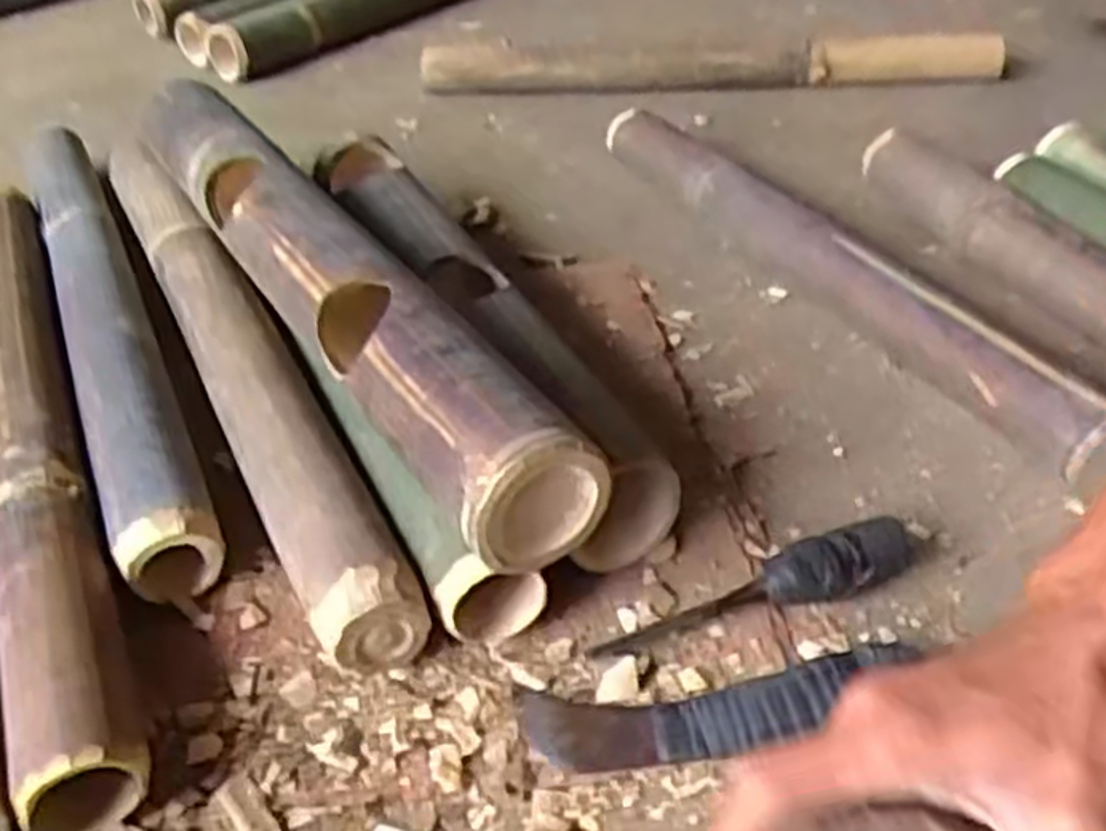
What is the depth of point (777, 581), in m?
0.594
